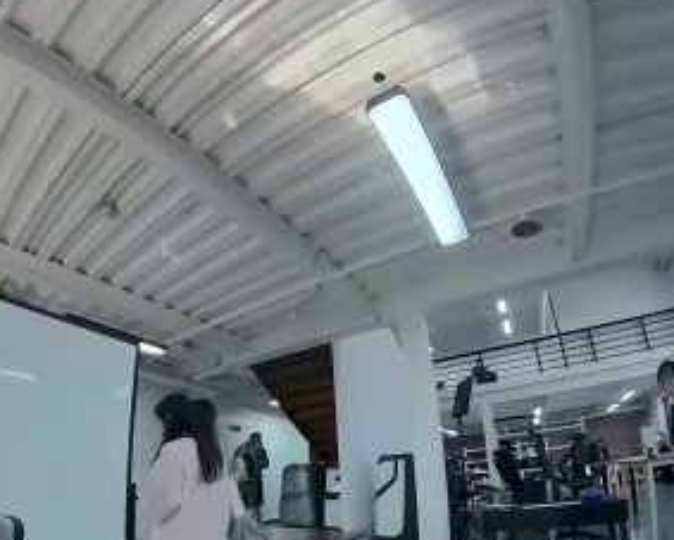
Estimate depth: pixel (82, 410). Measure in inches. 39.5 inches
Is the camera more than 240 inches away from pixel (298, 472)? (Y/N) N
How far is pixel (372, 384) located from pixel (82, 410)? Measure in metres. 3.762 metres
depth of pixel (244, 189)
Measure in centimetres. 233.8 centimetres
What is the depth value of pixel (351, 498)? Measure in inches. 123.3 inches
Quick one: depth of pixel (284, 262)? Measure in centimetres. 313.2 centimetres
